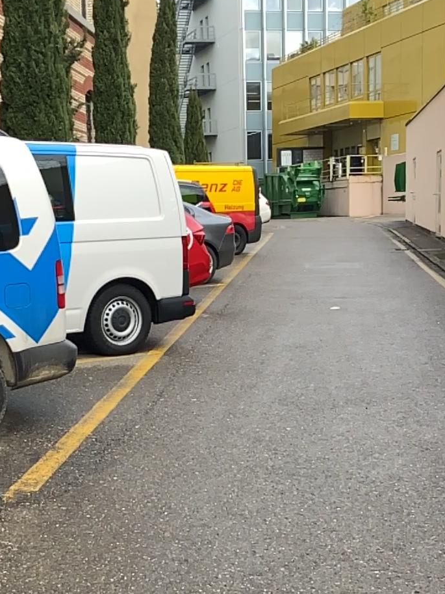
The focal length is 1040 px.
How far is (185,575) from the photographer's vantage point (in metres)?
4.02

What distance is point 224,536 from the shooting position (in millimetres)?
4436

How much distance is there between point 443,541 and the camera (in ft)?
14.3

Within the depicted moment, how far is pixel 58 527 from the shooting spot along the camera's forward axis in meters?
4.55

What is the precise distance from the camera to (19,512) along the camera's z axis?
473 centimetres

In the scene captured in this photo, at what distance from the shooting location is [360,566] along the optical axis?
4.11 metres

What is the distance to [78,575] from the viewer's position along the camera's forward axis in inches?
158
